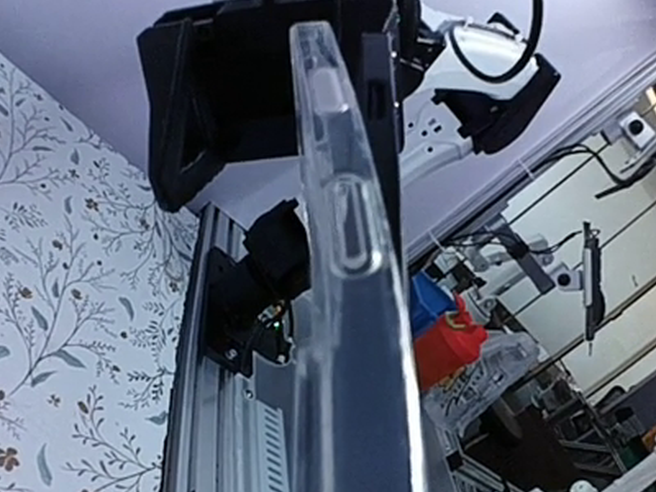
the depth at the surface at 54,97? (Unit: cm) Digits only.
68.4

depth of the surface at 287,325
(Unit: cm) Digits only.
73.5

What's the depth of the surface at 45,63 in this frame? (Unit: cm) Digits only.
66.1

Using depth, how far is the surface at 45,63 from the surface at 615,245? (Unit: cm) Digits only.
492.5

